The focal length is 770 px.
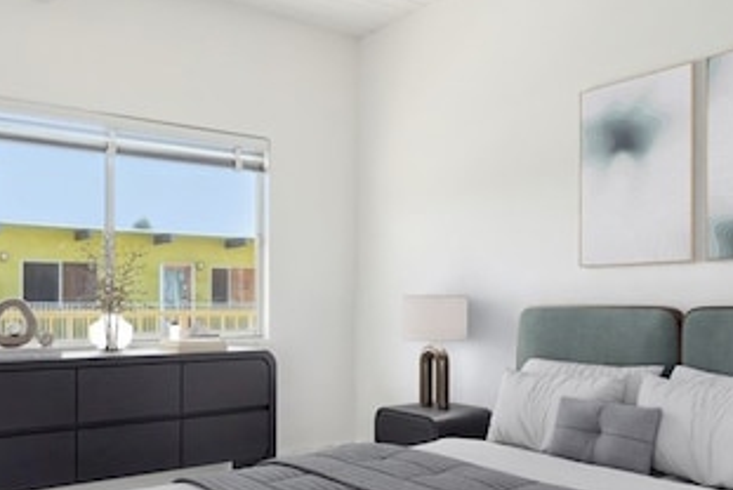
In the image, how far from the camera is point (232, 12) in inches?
194

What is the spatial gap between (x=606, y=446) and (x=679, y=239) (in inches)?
42.0

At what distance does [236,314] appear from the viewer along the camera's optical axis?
16.4 ft

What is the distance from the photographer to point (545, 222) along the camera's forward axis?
12.9ft

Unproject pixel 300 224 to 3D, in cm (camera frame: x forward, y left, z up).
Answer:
(514, 42, 12)

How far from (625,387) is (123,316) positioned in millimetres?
2852

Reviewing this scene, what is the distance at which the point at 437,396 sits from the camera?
4145mm

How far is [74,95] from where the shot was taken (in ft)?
14.4

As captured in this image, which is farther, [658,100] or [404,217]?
[404,217]

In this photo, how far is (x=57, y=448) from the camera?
12.1 feet

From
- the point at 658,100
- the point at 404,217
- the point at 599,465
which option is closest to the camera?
the point at 599,465

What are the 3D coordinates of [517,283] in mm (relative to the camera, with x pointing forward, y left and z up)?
(4084, -819, -214)

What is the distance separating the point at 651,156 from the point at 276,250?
250 cm

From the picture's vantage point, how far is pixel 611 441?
2.68m

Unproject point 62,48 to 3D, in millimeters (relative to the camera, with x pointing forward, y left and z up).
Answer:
(4360, 1612, 1039)

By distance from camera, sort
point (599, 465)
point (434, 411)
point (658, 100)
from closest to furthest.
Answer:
point (599, 465) → point (658, 100) → point (434, 411)

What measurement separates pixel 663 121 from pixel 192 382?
8.78 ft

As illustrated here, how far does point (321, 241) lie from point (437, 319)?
138 cm

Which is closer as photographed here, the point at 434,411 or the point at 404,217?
the point at 434,411

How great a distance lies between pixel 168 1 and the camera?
469 cm

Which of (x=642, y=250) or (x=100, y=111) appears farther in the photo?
(x=100, y=111)

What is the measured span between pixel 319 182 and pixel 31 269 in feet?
6.05

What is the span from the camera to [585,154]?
3714 mm
